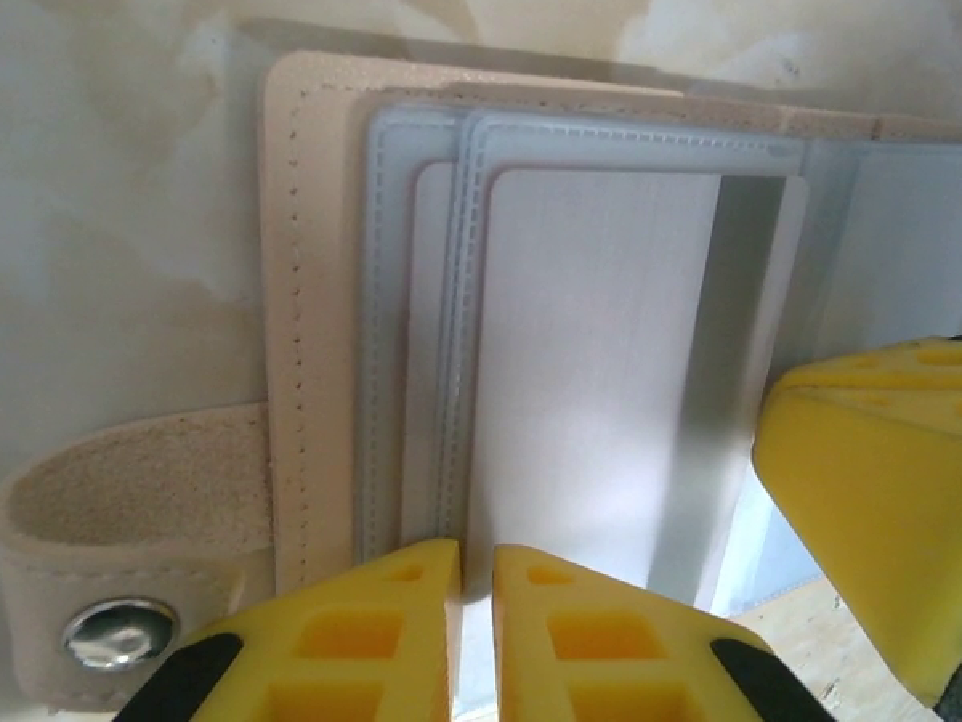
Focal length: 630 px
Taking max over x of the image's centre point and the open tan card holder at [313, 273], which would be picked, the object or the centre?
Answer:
the centre
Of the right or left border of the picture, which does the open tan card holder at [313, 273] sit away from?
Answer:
right
